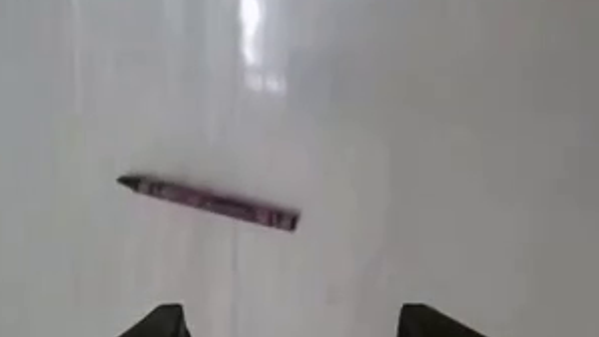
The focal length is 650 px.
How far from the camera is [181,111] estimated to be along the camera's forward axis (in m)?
0.306

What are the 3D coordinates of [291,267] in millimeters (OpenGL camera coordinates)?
(-5, -48, -314)

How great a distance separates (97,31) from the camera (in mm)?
302

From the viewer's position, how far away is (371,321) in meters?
0.314

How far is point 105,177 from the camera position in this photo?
0.317 metres

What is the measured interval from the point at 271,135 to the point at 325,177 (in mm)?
32

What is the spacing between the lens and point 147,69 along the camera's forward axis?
0.304 m

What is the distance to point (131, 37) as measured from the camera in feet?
0.988

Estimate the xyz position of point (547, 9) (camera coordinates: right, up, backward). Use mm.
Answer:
(98, 63, -276)

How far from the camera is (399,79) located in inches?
11.40

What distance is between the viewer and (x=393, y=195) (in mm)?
301

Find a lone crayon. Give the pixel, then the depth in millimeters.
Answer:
[209,205], 310 millimeters

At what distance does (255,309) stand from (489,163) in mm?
130

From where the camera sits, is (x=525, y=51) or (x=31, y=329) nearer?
(x=525, y=51)

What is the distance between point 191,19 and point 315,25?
0.056 metres

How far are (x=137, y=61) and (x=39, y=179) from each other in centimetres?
8.2
